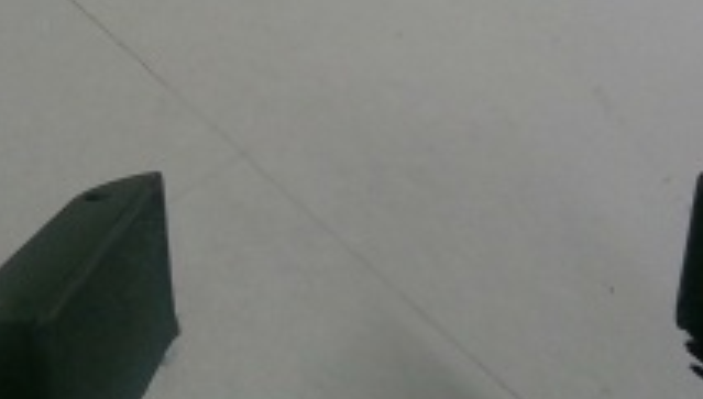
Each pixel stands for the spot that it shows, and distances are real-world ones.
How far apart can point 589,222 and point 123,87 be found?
0.383 feet

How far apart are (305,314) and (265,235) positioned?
21 millimetres

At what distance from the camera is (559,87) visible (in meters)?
0.195

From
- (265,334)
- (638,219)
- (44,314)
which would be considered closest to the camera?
(44,314)

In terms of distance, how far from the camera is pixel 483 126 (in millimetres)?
182

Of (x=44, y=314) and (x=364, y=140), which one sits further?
(x=364, y=140)

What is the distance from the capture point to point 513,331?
0.487 feet

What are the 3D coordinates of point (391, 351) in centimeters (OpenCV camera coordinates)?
(0.8, 3.0, 14.2)

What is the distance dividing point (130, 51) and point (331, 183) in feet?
0.213

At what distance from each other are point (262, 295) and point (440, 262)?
0.039 meters

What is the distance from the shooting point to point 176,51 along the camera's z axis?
0.186 m

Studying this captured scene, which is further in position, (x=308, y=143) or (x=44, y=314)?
(x=308, y=143)

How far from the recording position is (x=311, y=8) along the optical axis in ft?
0.666

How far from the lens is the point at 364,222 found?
16.0cm

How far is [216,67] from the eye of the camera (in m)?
0.184

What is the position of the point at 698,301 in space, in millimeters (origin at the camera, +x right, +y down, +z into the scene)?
(46, 14, 95)

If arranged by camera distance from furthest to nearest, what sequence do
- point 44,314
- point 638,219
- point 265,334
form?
point 638,219 > point 265,334 > point 44,314

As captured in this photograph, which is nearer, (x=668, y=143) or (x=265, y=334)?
(x=265, y=334)

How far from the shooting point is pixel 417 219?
163 millimetres

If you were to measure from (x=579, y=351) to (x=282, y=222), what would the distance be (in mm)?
68

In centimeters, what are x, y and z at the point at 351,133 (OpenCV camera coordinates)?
(0.0, -1.6, 17.6)

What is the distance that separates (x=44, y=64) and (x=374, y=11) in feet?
0.294

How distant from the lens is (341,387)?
13.7 cm
